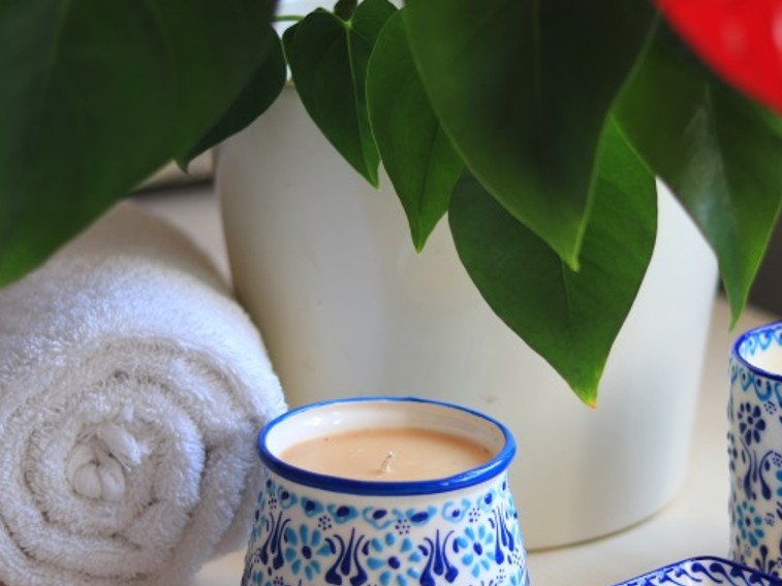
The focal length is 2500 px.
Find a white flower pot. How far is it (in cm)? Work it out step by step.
Location: (448, 332)
Edge pixels: (220, 197), (685, 452)
Apparent size = sqrt((685 - 220)^2 + (452 - 197)^2) = 530 px
Physical size: about 19.8 cm
Distance = focal length * physical size / apparent size = 2500 * 19.8 / 530 = 93.4 cm
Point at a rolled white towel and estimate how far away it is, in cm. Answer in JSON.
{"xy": [93, 415], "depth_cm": 87.3}
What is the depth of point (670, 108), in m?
0.62
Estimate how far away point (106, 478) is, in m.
0.88
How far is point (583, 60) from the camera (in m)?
0.60
